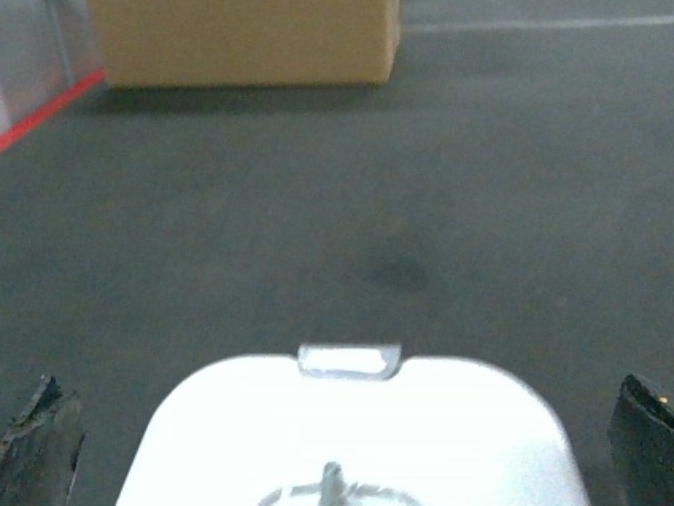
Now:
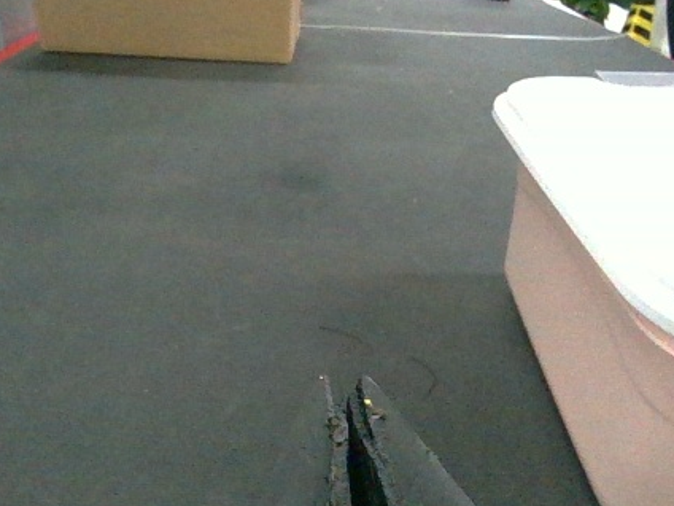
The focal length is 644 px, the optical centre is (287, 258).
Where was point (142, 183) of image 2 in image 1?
[191, 281]
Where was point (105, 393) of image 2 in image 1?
out of view
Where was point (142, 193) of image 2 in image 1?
[189, 298]
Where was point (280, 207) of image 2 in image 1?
[368, 319]
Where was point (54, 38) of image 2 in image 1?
[120, 75]
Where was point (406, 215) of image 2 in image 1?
[550, 331]
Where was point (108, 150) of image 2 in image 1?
[158, 227]
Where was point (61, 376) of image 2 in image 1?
out of view
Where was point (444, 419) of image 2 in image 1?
out of view
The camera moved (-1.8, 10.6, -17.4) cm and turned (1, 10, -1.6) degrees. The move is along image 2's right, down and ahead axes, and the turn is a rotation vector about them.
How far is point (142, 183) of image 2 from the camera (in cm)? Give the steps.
Same point in image 1: (191, 281)
Lens distortion: small
Without the rotation = (191, 281) rotated by (-1, -10, 1.6) degrees = (71, 289)
Shift in y = 289 - 183 = 106 px
Pixels from centre = 289 - 258 = 31 px
Depth = (focal length · move down - pixels from centre · move ahead) / shift = (644 · 10.6 - 31 · (-17.4)) / 106 = (6826.4 - (-539.4)) / 106 = 7365.8 / 106 = 69.5 cm
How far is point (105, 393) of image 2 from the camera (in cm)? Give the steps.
Same point in image 1: out of view, so can't triangulate
Depth ≈ 41.1 cm
